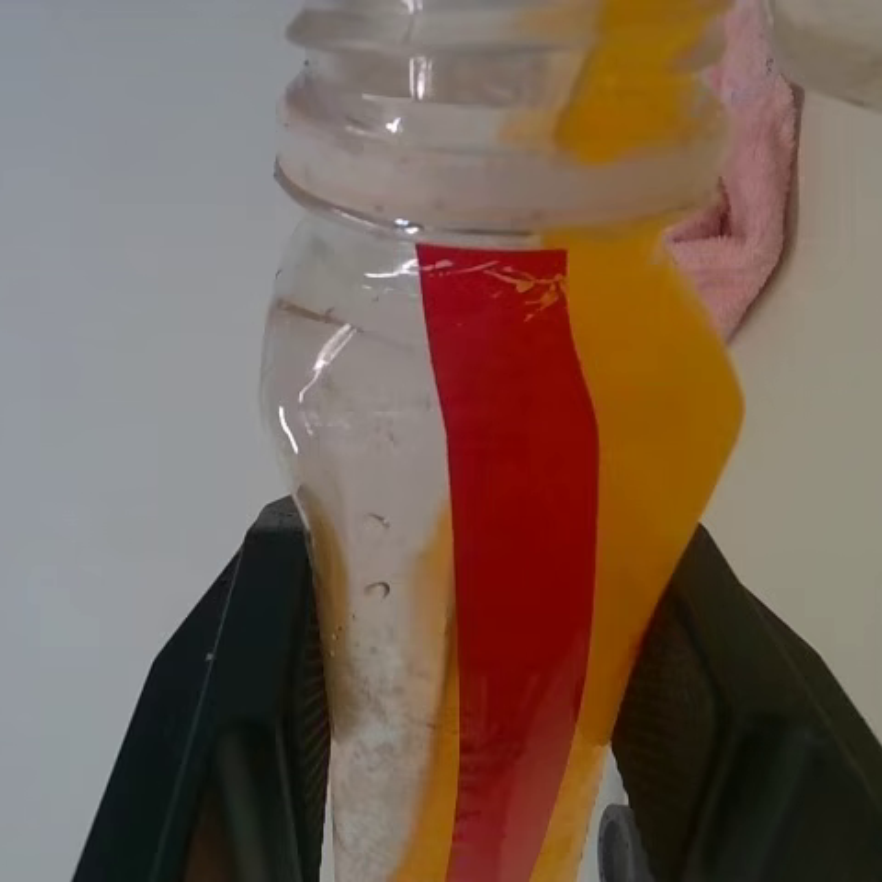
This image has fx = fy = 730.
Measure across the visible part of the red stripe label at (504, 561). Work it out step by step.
Physical span ≈ 1.2 cm
Edges: (454, 564), (594, 557)
Span in the image = √((594 - 454)² + (564 - 557)²) = 140 px
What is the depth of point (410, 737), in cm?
7.5
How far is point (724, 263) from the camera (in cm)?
37.3
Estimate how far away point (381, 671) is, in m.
0.072
